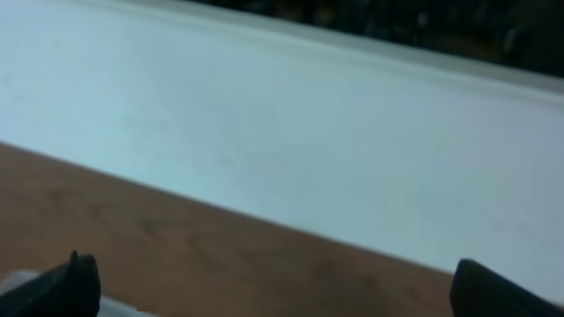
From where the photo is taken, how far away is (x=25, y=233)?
59.7cm

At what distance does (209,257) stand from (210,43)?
1.191 feet

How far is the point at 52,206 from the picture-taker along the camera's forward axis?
66.1 centimetres

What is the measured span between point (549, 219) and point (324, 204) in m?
0.370

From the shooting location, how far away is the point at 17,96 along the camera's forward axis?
0.724 m

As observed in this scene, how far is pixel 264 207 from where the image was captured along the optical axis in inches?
28.08

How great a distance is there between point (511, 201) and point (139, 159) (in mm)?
688

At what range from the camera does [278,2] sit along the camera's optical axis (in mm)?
792

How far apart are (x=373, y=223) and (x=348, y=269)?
96 millimetres

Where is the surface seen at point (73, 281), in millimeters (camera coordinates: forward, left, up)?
(83, 49, -29)

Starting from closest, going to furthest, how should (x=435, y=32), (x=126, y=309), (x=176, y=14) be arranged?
(x=126, y=309), (x=176, y=14), (x=435, y=32)

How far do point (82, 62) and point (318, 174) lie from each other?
0.484 meters

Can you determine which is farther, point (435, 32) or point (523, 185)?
point (435, 32)

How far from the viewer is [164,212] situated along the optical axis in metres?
0.698

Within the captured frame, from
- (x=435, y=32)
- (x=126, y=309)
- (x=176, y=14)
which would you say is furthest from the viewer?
(x=435, y=32)

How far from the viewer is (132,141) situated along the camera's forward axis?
710mm

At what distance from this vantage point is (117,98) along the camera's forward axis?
669 millimetres

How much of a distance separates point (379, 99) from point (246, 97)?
0.219 meters

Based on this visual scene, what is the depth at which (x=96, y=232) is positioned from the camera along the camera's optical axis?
62.5 cm

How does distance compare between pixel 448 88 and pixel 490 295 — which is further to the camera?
pixel 448 88

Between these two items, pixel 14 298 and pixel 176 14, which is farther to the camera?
pixel 176 14

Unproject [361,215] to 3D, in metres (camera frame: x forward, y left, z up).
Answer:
(0.670, -0.149, -0.106)

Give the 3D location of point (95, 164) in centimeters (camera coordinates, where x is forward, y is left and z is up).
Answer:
(76.4, 40.5, -1.3)
